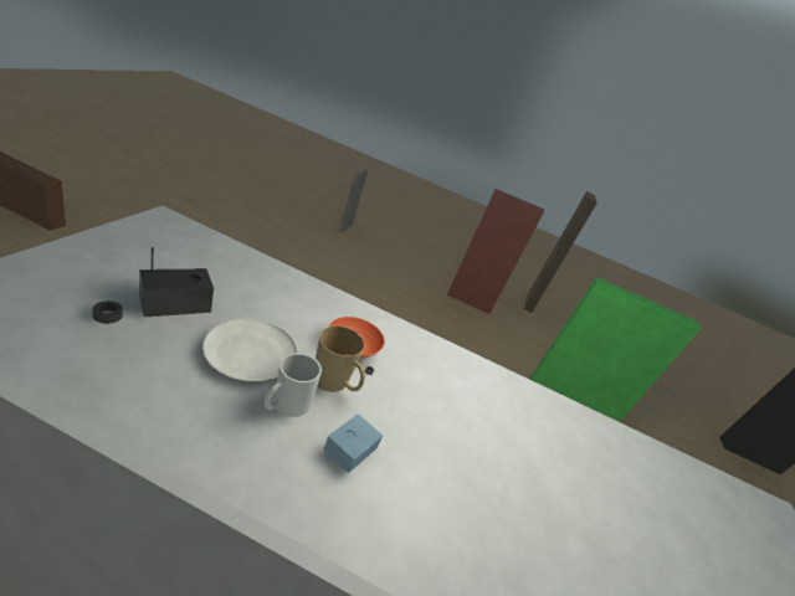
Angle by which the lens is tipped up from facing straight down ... 59 degrees
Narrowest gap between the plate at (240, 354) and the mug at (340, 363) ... 0.038 metres
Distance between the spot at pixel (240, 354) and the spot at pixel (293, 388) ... 0.194 metres
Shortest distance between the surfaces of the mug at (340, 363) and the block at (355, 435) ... 0.056 metres
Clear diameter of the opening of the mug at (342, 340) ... 0.091 metres
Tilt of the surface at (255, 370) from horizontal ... 2 degrees
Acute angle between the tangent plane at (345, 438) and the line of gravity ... 84 degrees
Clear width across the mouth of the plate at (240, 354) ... 0.187 metres
